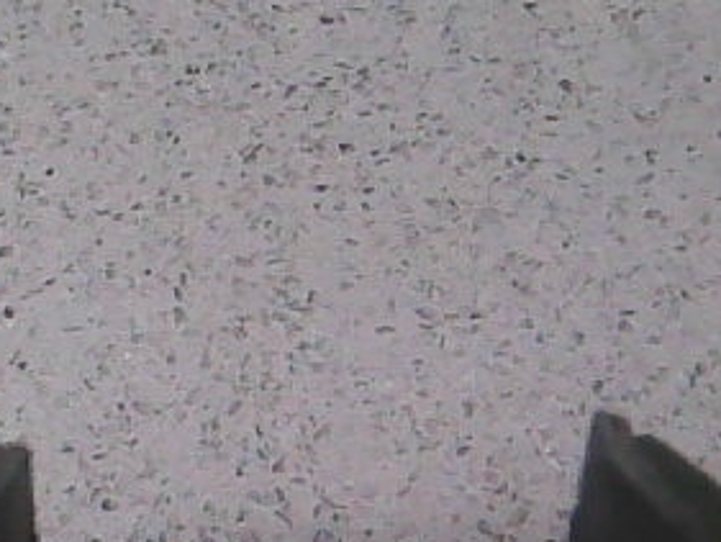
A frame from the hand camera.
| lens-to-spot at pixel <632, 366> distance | 24 cm |
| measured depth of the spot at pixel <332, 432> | 23 cm |
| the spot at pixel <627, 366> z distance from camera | 24 cm |
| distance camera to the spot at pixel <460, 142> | 26 cm |
